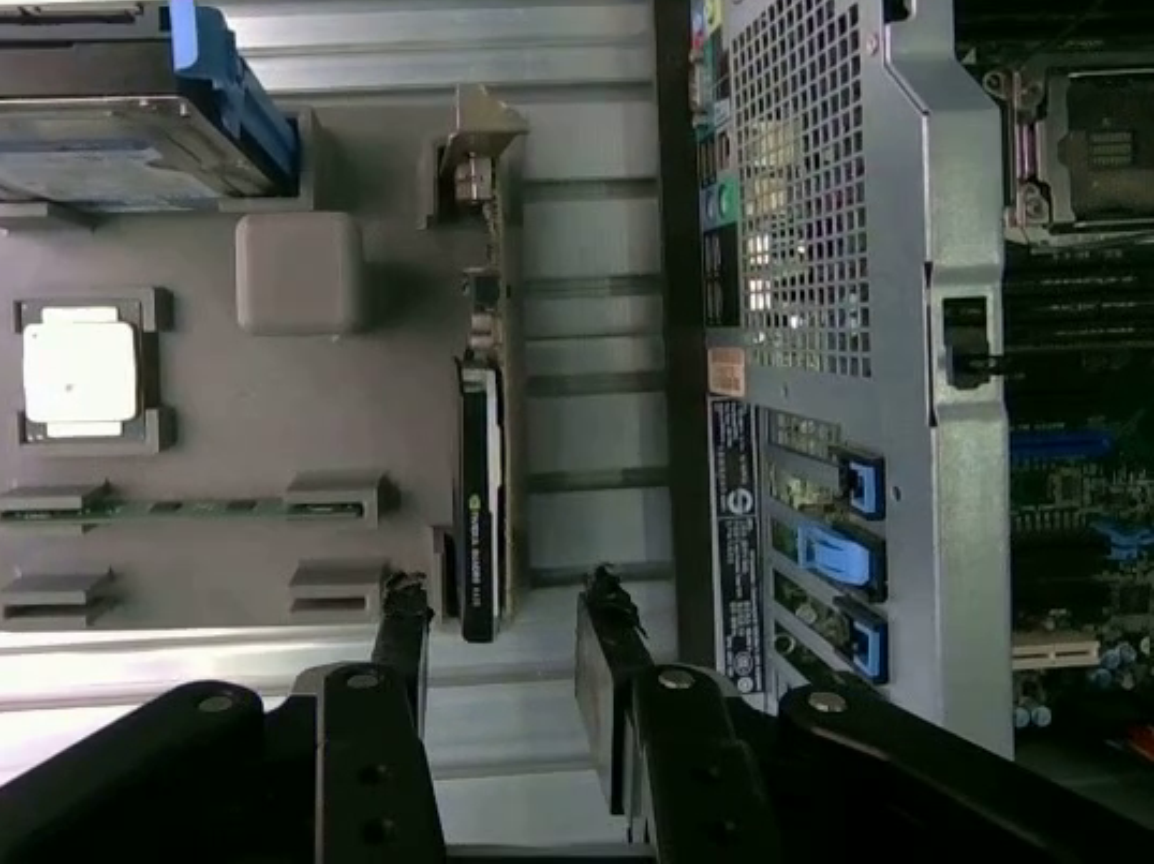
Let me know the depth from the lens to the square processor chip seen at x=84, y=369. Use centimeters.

32.0 cm

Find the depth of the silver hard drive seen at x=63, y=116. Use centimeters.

19.5 cm

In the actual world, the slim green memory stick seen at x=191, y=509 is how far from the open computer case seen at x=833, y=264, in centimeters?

24.1 cm

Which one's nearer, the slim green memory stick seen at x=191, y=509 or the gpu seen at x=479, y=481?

the gpu

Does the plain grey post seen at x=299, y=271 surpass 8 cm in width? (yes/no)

no

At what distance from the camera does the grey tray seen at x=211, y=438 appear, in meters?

0.339 m

